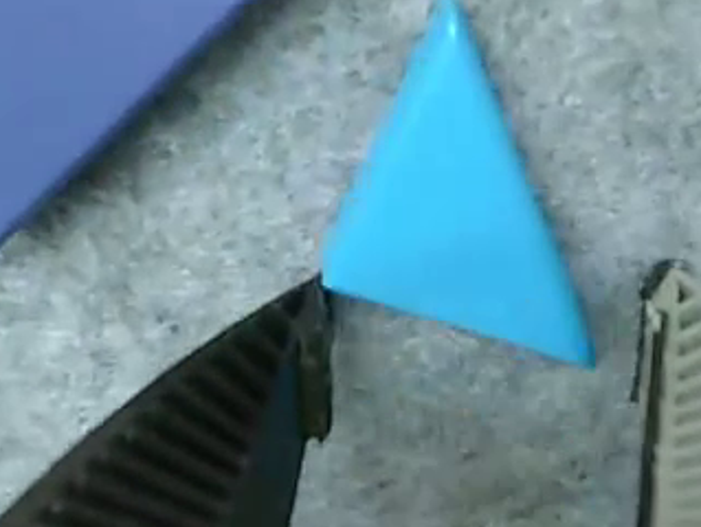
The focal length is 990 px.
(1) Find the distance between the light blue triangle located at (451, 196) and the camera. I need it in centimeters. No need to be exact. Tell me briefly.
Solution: The distance between the lens and the light blue triangle located at (451, 196) is 10 cm.
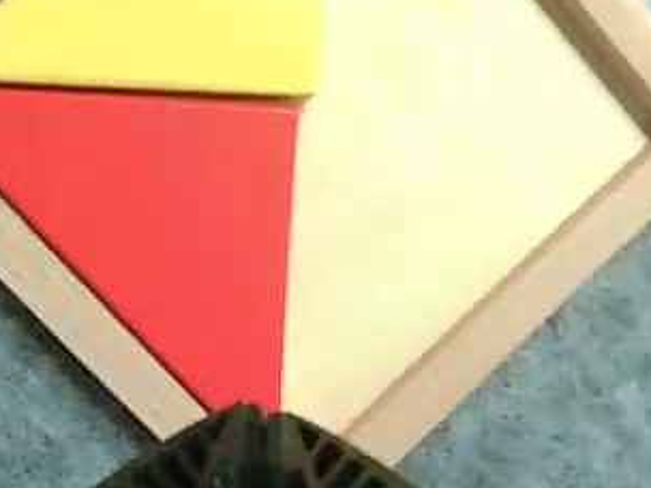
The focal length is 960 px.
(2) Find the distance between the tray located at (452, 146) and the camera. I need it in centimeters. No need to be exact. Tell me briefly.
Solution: The distance between the lens and the tray located at (452, 146) is 19 cm.
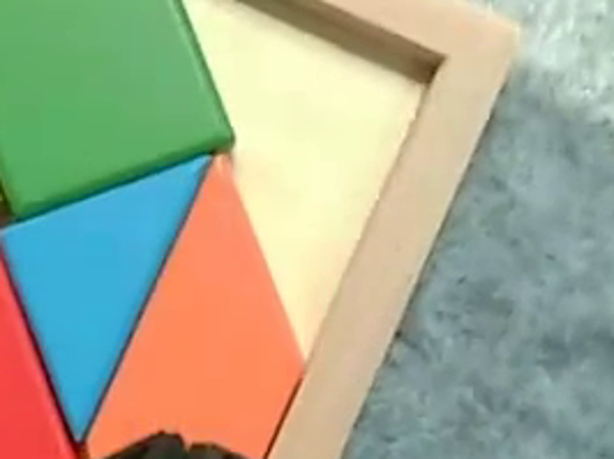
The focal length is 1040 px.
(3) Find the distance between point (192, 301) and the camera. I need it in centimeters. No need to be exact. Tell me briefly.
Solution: The distance between the lens and point (192, 301) is 15 cm.
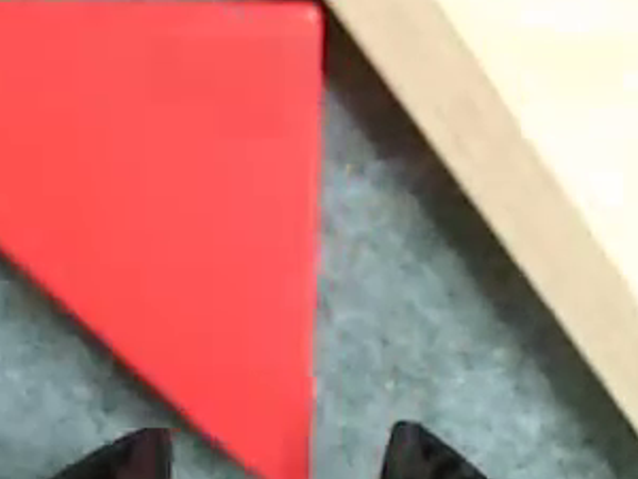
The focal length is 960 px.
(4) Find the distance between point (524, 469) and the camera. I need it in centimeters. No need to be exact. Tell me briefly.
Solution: The distance between the lens and point (524, 469) is 14 cm.
